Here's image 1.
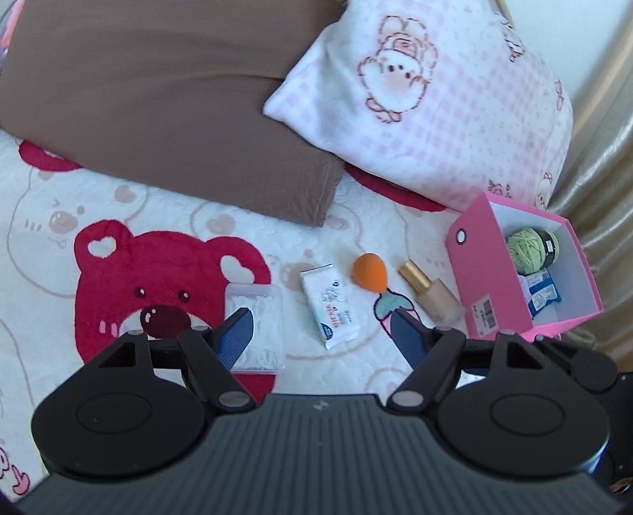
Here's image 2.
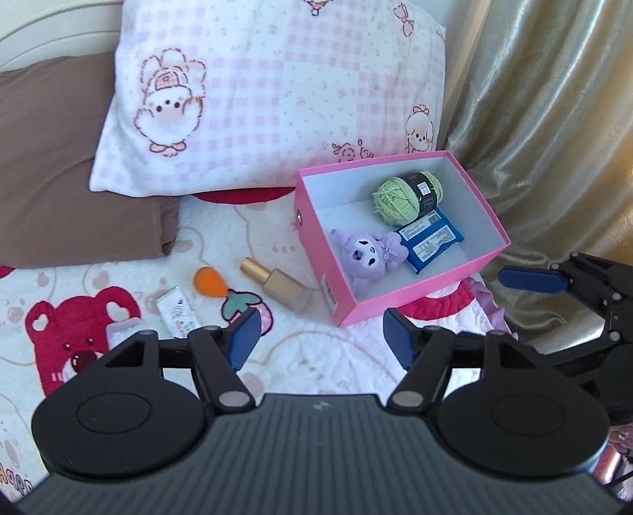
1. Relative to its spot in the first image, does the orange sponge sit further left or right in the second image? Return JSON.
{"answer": "left"}
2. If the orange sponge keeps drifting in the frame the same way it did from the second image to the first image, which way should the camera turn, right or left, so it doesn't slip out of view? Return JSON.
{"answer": "right"}
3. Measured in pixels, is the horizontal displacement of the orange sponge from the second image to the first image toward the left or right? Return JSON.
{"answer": "right"}
